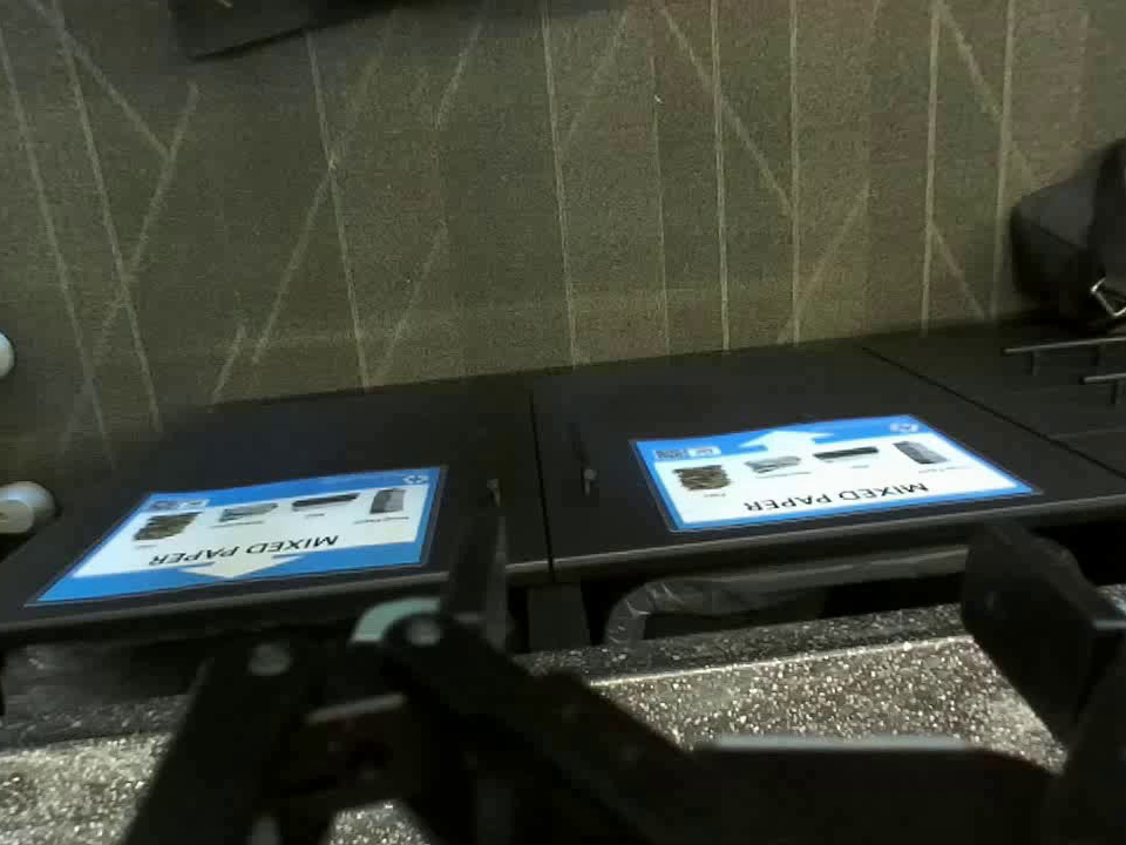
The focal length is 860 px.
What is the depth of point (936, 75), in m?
1.175
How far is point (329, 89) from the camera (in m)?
1.129
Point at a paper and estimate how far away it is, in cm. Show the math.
Pixel: (834, 467)
Edge pixels: (653, 486), (974, 454)
Span in the image = √((974 - 653)² + (486 - 454)²) = 323 px
Real span ≈ 27.4 cm
Distance = focal length · real span / span in the image = 860 · 27.4 / 323 = 73.0 cm
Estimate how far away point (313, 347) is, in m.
1.223
